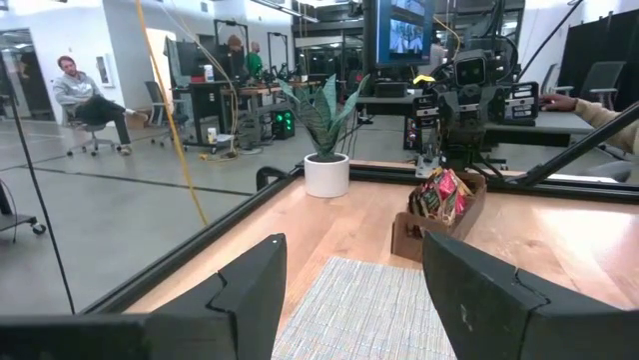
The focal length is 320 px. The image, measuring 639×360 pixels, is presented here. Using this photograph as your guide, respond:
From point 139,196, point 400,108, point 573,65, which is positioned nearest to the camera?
point 400,108

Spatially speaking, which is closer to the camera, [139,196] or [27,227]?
[27,227]

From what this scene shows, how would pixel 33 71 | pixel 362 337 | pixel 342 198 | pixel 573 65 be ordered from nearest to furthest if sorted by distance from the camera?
pixel 362 337
pixel 342 198
pixel 573 65
pixel 33 71

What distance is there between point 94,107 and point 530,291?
18.523 ft

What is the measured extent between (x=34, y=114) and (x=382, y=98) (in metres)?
5.755

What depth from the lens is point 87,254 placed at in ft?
6.851

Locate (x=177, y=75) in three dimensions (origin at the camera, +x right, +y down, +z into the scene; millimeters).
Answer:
(-2071, -1537, 4594)

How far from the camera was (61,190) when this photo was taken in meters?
3.250

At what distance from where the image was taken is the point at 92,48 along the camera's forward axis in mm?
4880

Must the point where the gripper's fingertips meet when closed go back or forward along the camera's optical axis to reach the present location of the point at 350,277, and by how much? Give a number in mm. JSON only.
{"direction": "forward", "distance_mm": 298}

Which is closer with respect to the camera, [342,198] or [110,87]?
[342,198]

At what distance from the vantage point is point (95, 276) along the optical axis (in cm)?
184.5

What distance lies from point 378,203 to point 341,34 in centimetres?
479.1

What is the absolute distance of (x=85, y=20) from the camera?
4.740 metres

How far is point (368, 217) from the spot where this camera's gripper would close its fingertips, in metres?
0.472

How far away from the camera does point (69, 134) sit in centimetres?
504.3

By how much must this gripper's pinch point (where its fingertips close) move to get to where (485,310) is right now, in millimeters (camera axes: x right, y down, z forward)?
(26, 9, -39)

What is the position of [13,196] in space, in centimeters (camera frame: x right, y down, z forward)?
(-295.5, 12.6, 306.5)

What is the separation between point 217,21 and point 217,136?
1.763 metres

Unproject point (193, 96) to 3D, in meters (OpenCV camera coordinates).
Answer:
(-1.848, -1.241, 4.616)

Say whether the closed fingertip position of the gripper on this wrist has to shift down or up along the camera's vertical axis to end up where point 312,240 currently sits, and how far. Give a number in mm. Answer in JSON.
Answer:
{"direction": "down", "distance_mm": 69}

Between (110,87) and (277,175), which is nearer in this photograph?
(277,175)

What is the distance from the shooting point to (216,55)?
471.6 cm

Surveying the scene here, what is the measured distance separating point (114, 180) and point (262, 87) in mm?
2426

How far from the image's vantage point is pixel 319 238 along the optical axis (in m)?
0.507

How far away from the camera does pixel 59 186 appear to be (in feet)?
11.109
